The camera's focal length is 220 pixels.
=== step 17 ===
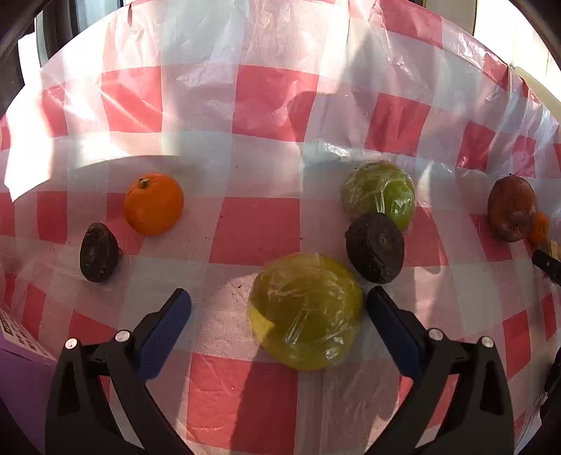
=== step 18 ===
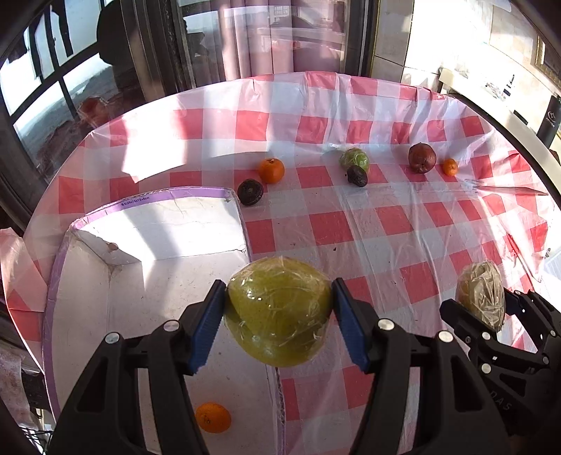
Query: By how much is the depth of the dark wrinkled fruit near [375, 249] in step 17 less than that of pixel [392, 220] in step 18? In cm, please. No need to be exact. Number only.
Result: 22
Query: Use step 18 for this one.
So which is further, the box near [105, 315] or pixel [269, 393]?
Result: box near [105, 315]
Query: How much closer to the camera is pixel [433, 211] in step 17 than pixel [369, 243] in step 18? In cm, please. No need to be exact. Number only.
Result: 16
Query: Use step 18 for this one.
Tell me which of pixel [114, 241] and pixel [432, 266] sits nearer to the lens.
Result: pixel [114, 241]
